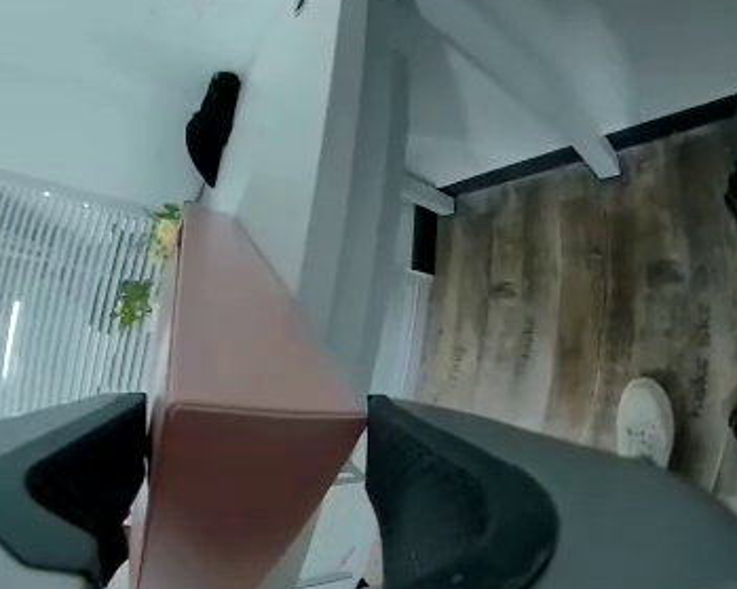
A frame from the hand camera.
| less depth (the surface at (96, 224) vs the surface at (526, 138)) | the surface at (96, 224) |
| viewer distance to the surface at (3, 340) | 413 mm |
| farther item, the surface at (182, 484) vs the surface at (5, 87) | the surface at (5, 87) |
